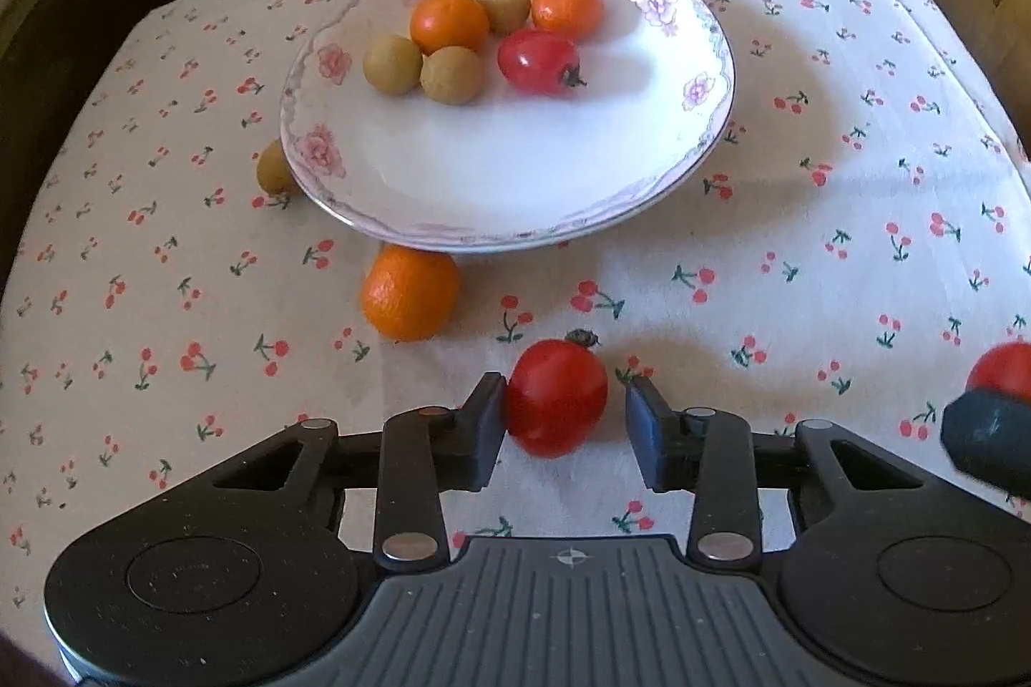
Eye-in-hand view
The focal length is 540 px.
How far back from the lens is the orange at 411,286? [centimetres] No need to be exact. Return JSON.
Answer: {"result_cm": 16}
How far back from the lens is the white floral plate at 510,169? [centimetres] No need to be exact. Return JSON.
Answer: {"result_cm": 20}
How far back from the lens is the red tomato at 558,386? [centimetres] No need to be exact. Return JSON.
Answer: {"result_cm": 14}
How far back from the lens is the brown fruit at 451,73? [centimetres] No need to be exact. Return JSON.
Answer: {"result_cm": 20}
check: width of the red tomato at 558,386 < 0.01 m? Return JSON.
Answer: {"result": false}
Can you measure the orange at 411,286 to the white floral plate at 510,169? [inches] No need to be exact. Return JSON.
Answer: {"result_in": 3}
